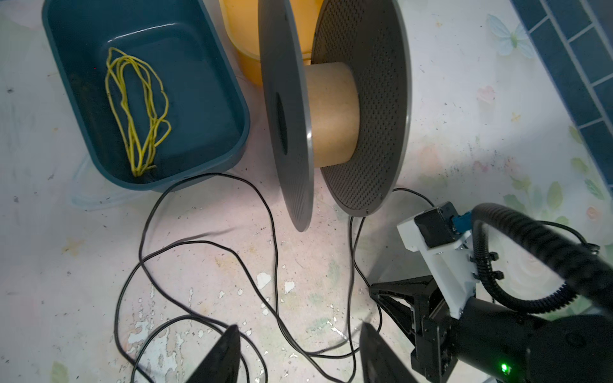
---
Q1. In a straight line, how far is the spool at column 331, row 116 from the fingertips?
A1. 15.0 centimeters from the fingertips.

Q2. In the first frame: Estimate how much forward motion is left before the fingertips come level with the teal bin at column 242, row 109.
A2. Roughly 21.6 centimeters ahead of the tips.

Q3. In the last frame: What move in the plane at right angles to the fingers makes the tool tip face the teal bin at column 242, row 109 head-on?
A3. Jog 6.3 centimeters to the left and 7.2 centimeters up.

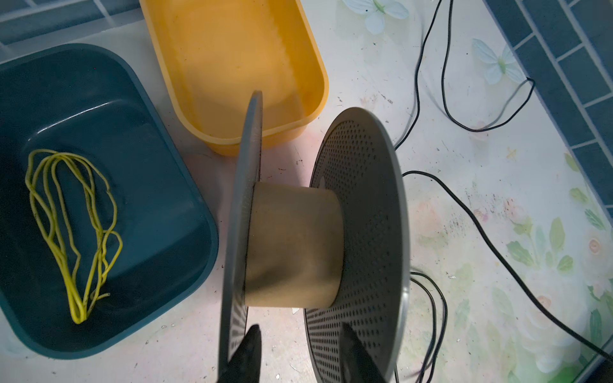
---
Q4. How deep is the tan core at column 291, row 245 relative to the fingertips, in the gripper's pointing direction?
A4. I'd say 4.7 centimeters.

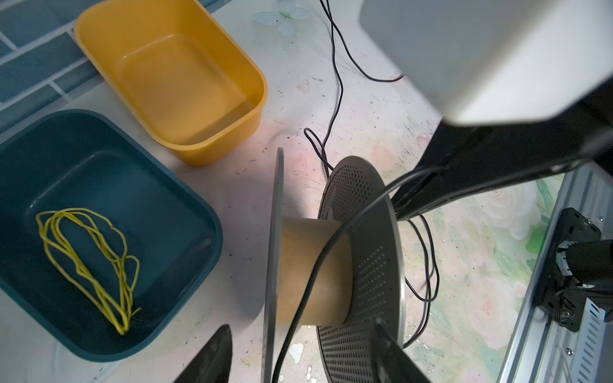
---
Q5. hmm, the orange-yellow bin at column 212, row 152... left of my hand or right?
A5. Left, judging by the image.

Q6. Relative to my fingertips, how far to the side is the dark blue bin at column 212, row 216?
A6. Just about 9.1 centimeters to the left.

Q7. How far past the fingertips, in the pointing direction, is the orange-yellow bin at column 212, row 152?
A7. About 22.7 centimeters along the axis.

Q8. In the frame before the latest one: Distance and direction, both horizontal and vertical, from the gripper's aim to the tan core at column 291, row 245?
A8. 0.3 centimeters to the left and 1.0 centimeters up, roughly.

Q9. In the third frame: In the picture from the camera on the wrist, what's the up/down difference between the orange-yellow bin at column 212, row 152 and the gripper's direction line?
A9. Around 2.3 centimeters up, I think.

